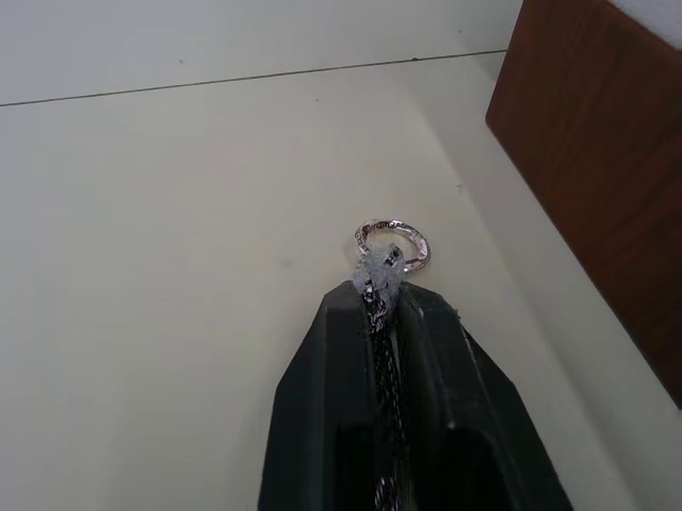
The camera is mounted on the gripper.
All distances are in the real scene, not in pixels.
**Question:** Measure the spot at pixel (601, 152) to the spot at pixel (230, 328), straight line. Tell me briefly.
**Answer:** Just about 99 mm.

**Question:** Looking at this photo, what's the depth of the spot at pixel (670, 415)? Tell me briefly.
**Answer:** The depth is 87 mm.

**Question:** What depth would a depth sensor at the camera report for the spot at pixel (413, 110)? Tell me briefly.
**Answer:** Around 153 mm.

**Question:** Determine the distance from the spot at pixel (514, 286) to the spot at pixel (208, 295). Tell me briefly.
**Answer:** Estimated: 77 mm.

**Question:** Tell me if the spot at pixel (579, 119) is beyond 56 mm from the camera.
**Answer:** Yes.

